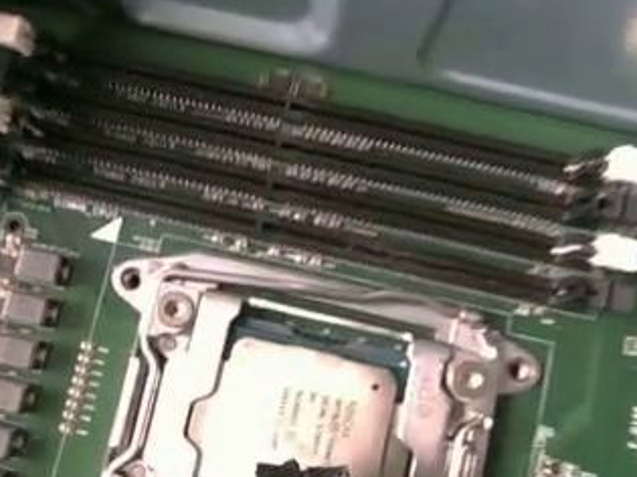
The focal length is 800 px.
| distance camera to the thin silver metal cpu cover @ (306, 316) (cm) | 18.7 |
| range to the spot at pixel (379, 191) (cm) | 19.6 |
| range to the spot at pixel (500, 251) (cm) | 19.5 |
| the spot at pixel (512, 17) depth (from camera) (cm) | 16.0 |
| the spot at pixel (33, 257) to the spot at pixel (629, 283) dist (cm) | 13.5 |
| distance from camera to the spot at pixel (322, 63) (cm) | 20.2 |
| the spot at pixel (472, 391) camera distance (cm) | 18.7 |
